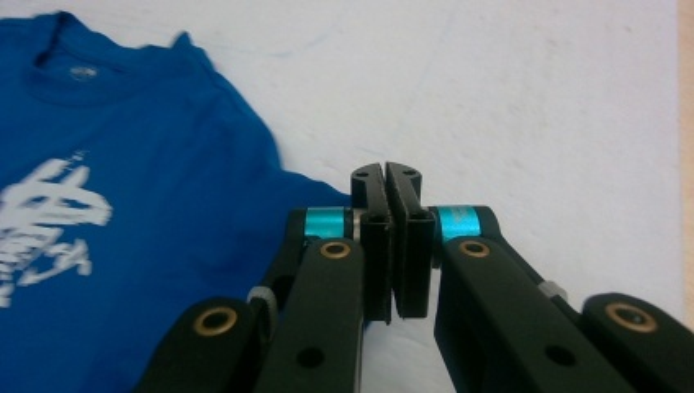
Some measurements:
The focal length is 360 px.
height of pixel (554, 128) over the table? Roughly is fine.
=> 0cm.
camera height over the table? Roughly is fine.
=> 13cm.
